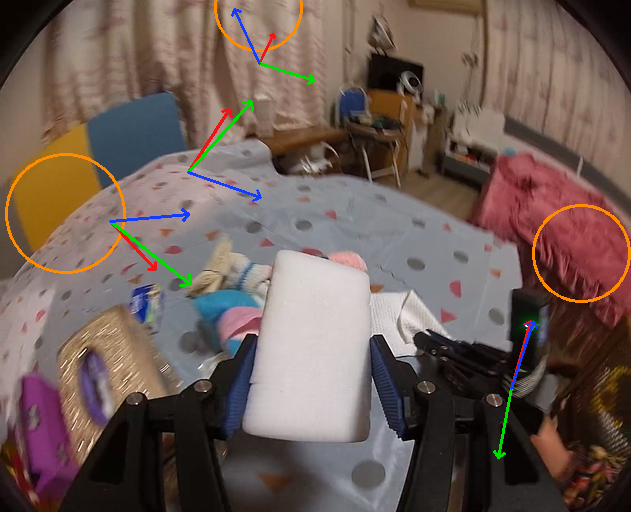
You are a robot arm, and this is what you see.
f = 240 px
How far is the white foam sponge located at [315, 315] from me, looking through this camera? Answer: 12.2 centimeters.
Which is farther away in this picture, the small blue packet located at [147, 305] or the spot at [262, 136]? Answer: The spot at [262, 136].
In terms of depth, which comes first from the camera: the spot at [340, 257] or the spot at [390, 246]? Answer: The spot at [340, 257].
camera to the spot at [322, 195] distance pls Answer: 55.0 centimeters.
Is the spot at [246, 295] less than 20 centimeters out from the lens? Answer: No.
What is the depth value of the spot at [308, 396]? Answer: 9.7 centimeters.
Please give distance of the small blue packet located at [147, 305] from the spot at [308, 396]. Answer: 29.8 centimeters.
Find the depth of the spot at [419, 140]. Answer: 177.9 centimeters.
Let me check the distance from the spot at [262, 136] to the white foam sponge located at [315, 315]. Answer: 108.2 centimeters.
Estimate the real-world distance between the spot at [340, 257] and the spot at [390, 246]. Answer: 12.9 centimeters.
